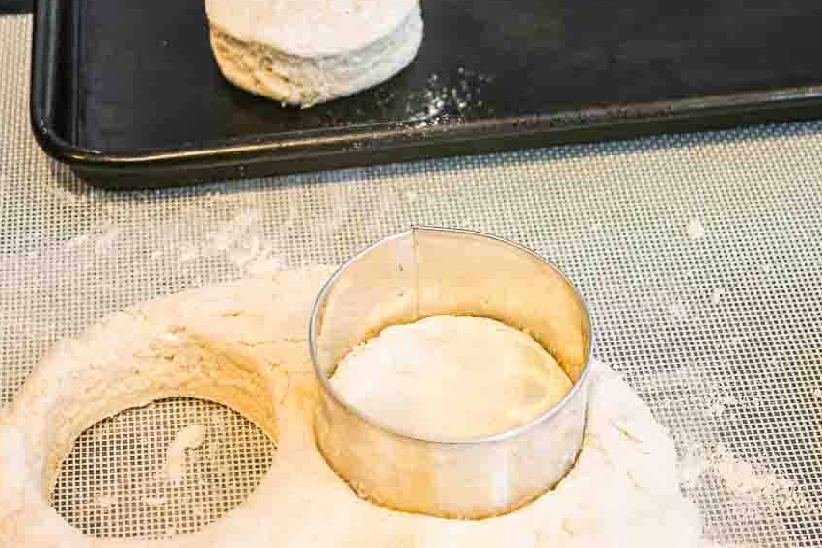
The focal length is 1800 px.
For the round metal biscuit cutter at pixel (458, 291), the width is three inches.
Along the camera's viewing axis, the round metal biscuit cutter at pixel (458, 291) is eighteen inches out.
